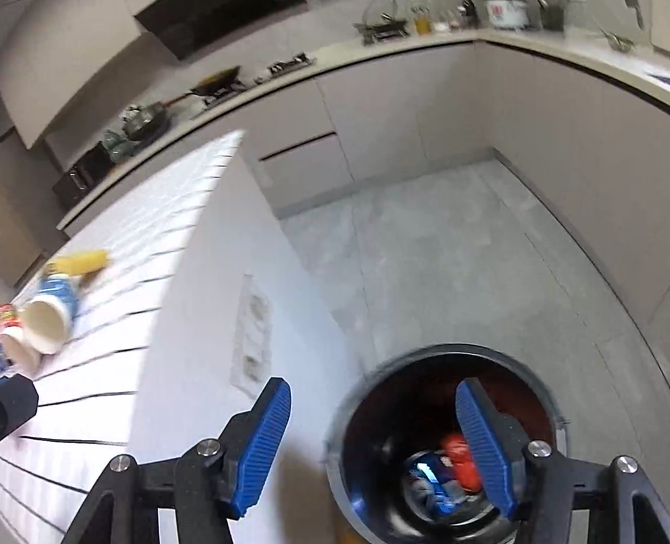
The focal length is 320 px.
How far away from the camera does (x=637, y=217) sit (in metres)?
0.627

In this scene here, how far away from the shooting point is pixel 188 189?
1.338 ft

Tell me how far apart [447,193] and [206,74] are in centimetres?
170.0

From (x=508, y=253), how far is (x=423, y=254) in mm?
367

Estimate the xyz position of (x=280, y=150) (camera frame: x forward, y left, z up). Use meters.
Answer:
(1.611, 0.296, 0.643)

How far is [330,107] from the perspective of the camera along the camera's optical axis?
4.797 feet

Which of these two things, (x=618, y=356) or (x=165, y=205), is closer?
(x=165, y=205)

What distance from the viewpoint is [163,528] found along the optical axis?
0.147m

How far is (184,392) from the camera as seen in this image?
23.9 centimetres

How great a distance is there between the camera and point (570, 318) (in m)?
0.889

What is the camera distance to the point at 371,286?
1.320m

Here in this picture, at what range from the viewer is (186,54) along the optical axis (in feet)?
5.040

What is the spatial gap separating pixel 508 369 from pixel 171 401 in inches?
12.57

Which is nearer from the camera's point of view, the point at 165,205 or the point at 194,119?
the point at 165,205

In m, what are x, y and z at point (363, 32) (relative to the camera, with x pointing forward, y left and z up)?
(1.458, -0.112, 1.369)

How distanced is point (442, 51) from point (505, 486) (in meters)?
1.704

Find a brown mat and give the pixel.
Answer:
(356, 542)

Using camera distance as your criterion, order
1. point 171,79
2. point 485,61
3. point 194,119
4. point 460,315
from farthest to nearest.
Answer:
point 171,79, point 194,119, point 485,61, point 460,315
